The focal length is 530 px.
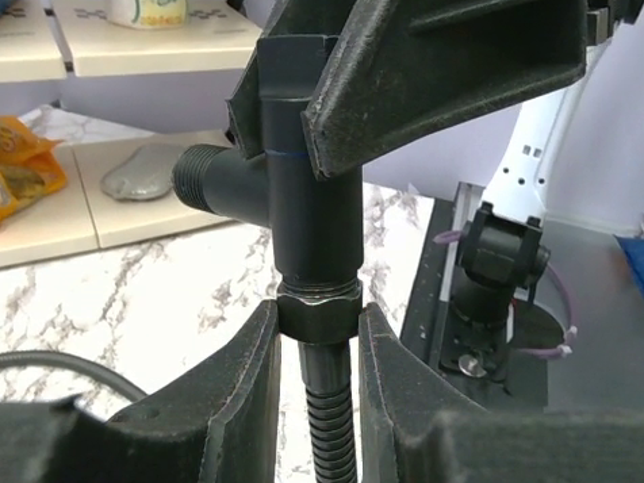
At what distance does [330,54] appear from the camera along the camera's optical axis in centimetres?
11.5

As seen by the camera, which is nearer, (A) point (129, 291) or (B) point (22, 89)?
(A) point (129, 291)

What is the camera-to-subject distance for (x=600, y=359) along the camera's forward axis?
57.8 centimetres

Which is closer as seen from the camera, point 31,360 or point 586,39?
point 586,39

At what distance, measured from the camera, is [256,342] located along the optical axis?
0.112 metres

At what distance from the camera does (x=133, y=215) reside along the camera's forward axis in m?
0.668

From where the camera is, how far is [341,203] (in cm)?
12.9

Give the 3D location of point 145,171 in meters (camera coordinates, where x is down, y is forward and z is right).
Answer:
(-0.095, 0.729, -0.239)

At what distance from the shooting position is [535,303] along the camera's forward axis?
25.46 inches

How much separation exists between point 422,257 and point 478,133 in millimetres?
246

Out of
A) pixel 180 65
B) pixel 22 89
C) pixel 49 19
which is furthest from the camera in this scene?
pixel 22 89

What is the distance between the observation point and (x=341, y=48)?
0.365ft

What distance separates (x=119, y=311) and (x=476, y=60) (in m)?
0.523

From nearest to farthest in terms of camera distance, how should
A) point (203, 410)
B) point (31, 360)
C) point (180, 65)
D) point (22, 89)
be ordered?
point (203, 410) → point (31, 360) → point (180, 65) → point (22, 89)

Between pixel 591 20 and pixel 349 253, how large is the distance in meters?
0.090

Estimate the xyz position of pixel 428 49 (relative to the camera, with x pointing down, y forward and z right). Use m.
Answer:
(-0.044, 0.121, 0.024)

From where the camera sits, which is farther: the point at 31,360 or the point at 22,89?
the point at 22,89

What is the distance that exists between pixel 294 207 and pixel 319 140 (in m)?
0.023

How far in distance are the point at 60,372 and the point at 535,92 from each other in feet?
1.646

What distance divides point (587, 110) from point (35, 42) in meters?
0.693

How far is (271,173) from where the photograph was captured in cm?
12.9

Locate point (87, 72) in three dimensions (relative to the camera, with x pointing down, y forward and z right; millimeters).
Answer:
(-167, 531, -231)

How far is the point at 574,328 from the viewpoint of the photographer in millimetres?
611
